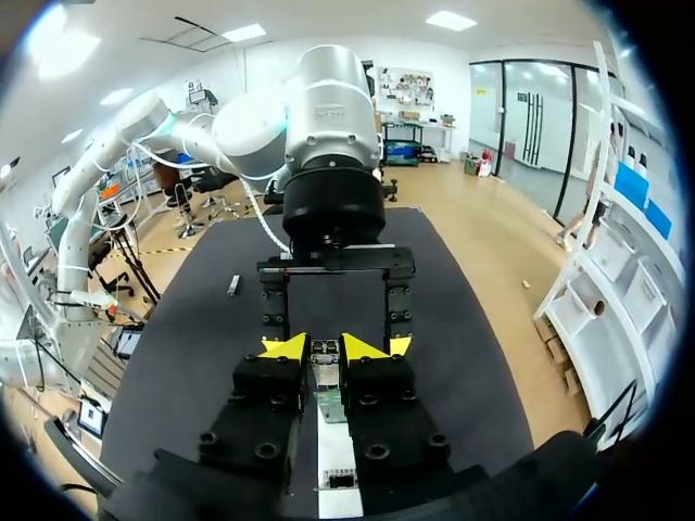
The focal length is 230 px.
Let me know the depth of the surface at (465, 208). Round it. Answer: The depth is 217 cm.
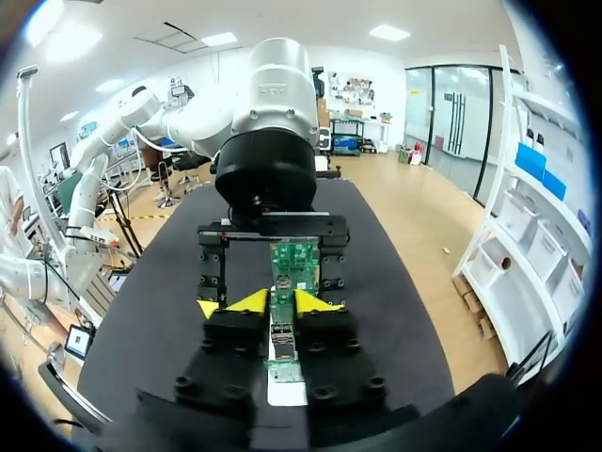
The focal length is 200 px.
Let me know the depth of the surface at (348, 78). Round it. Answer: The depth is 314 cm.
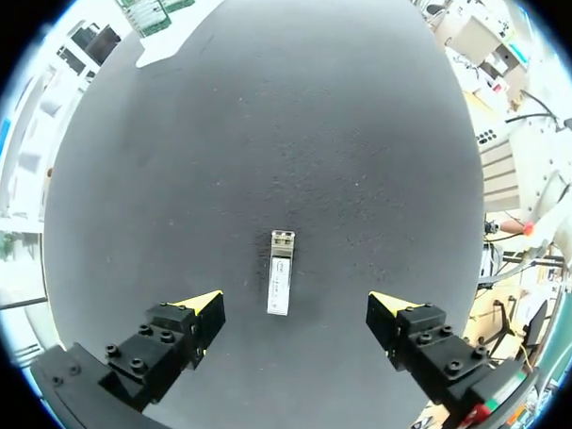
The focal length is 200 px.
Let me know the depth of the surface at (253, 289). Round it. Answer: The depth is 12 cm.
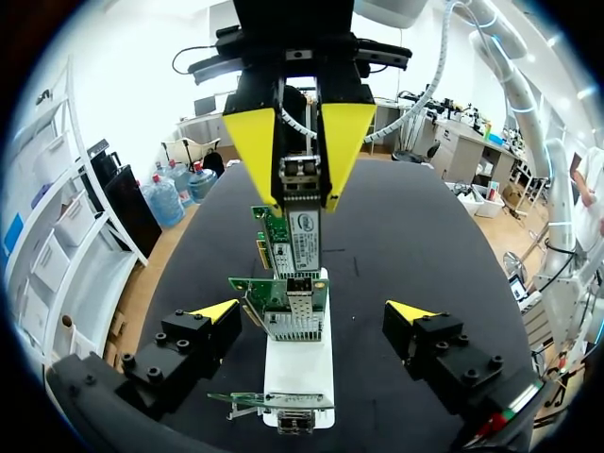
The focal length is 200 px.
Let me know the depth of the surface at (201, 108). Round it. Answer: The depth is 190 cm.
